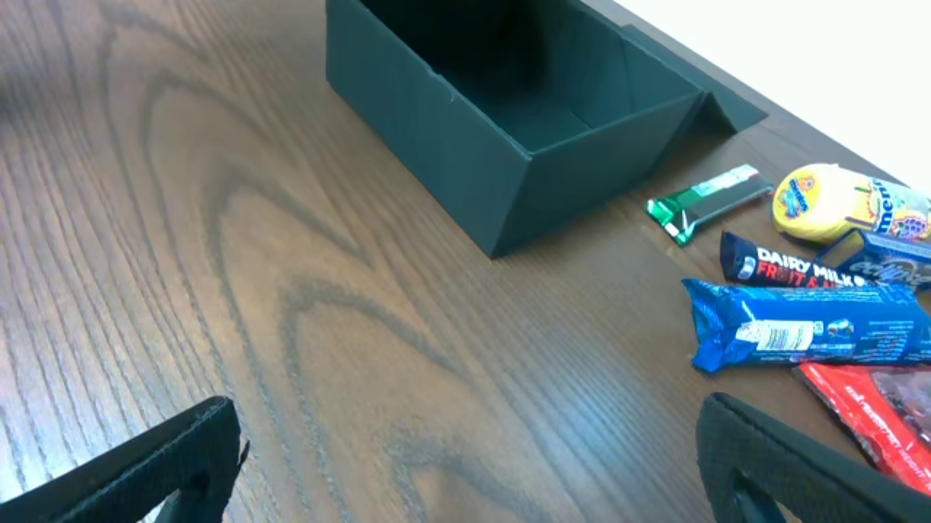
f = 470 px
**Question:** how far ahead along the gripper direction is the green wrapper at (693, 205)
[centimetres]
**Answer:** around 25.4 cm

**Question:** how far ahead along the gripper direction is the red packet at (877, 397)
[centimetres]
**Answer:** around 12.8 cm

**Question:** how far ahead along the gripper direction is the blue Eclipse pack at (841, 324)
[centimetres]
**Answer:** around 15.5 cm

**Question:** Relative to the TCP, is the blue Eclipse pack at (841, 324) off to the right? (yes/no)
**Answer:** yes

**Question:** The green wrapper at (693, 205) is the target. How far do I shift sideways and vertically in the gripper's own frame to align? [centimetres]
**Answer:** 16.5 cm to the right, 3.4 cm down

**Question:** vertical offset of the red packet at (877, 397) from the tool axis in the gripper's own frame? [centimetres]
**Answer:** 10.1 cm down

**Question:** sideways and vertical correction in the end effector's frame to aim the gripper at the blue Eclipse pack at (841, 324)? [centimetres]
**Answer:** 21.4 cm to the right, 7.2 cm down

